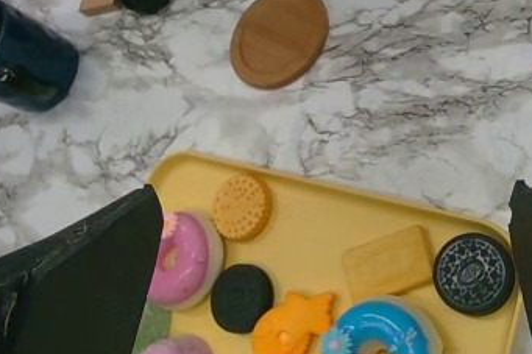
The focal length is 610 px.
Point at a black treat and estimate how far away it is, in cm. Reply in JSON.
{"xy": [473, 267], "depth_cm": 34.3}
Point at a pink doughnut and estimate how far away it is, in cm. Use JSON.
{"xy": [189, 256], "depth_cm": 41.8}
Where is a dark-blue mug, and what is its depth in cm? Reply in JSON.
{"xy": [2, 56], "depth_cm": 53.3}
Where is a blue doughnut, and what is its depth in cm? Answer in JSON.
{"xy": [376, 322], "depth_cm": 34.0}
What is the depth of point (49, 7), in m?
0.670
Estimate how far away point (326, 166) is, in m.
0.431
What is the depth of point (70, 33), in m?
0.631
